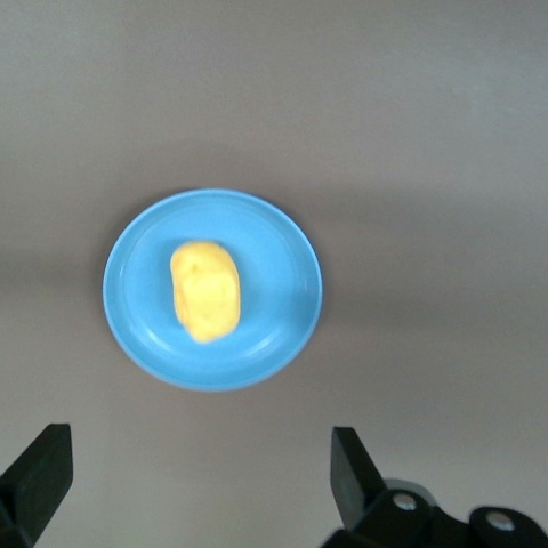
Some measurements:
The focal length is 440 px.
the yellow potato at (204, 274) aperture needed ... 5.6 cm.
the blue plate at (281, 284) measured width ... 19.4 cm.
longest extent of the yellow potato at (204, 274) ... 8.5 cm.
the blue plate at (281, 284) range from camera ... 41.4 cm.
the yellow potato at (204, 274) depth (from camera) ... 36.9 cm.
